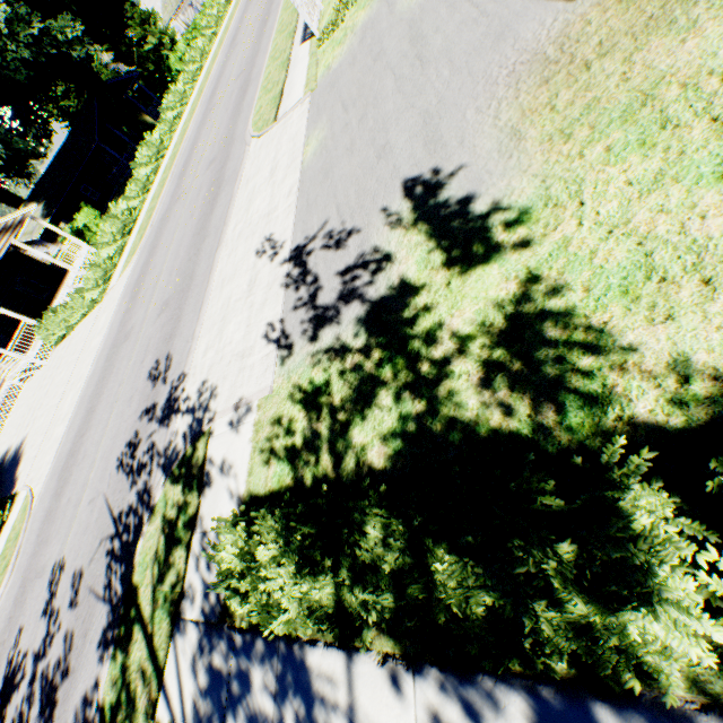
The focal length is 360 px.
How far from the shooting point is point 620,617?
87.6 inches

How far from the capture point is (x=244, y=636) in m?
4.50

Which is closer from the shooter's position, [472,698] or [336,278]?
[472,698]

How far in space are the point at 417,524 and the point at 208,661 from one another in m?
3.85

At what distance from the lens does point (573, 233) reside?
3906 mm

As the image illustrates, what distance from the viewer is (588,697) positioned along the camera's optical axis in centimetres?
244

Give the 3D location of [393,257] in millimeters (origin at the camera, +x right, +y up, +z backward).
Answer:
(504, 1636, -5660)

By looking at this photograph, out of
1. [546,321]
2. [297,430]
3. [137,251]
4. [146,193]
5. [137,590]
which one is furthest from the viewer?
[146,193]

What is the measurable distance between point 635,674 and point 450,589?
3.84ft

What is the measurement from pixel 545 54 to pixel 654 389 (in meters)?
5.24

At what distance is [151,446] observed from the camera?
855 cm

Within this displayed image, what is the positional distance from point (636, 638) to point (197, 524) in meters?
5.95

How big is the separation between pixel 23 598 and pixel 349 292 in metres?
12.8

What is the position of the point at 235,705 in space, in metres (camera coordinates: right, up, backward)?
(-1.46, -3.99, -4.19)

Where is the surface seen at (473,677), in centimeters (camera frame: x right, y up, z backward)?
(89, -251, -288)

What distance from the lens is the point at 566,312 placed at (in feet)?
11.9

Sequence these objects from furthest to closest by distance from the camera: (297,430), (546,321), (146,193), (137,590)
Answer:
(146,193) > (137,590) > (297,430) > (546,321)

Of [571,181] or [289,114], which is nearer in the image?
[571,181]

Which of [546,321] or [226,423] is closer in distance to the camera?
[546,321]

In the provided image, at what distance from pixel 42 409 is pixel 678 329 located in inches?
995

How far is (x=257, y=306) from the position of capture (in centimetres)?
788

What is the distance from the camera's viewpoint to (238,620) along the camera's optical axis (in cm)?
464

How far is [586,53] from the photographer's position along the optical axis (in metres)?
4.76
